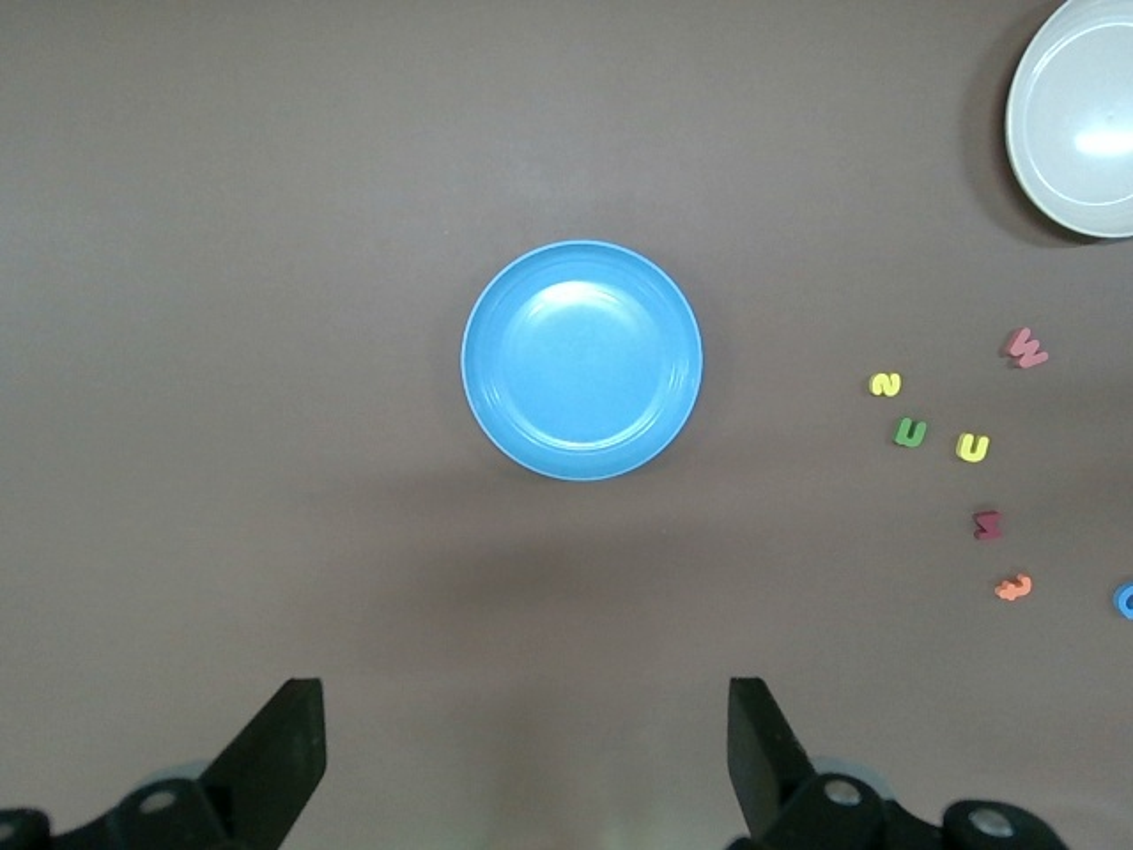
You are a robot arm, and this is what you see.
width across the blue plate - 20.0 cm.
